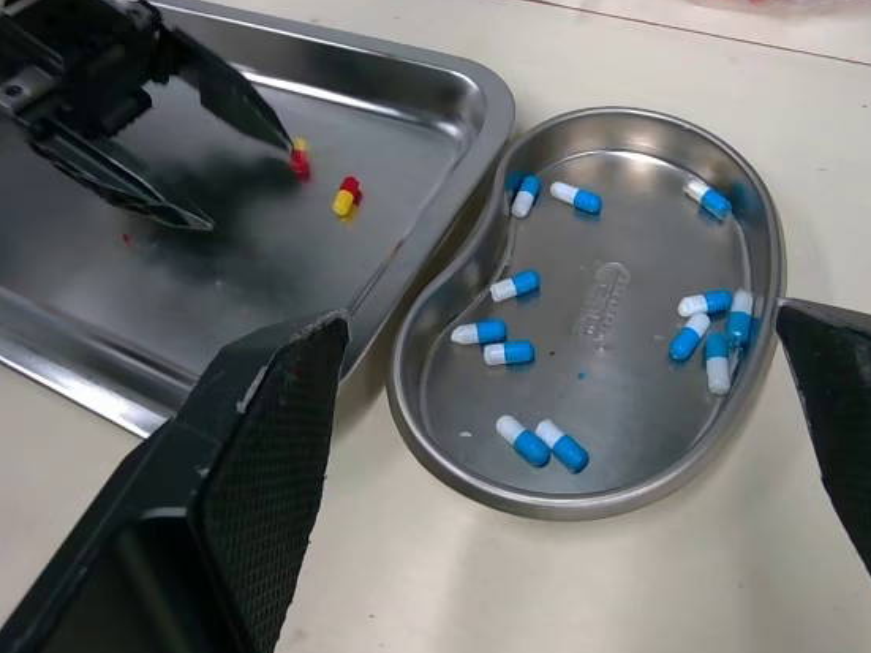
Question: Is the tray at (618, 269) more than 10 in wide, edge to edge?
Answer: no

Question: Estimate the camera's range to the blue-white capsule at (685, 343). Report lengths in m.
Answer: 0.214 m

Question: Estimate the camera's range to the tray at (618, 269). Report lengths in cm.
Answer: 24.3 cm

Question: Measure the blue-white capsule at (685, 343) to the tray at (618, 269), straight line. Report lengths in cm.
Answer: 4.3 cm

